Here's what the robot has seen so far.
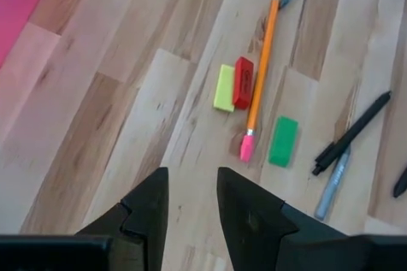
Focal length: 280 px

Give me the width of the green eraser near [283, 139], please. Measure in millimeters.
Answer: 23 mm wide.
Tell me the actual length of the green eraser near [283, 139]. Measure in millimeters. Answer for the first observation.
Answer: Roughly 51 mm at its longest.
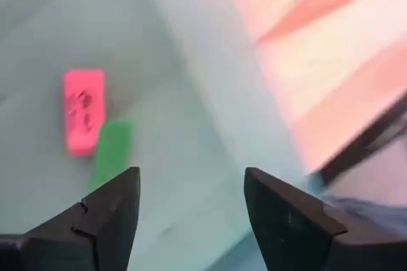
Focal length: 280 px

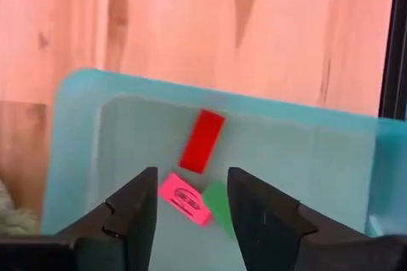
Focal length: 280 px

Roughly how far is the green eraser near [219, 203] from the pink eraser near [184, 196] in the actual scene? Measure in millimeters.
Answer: Around 29 mm, point to point.
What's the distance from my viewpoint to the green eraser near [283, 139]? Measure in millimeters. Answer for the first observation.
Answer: About 280 mm.
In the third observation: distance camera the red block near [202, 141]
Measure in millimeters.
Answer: Depth: 224 mm.
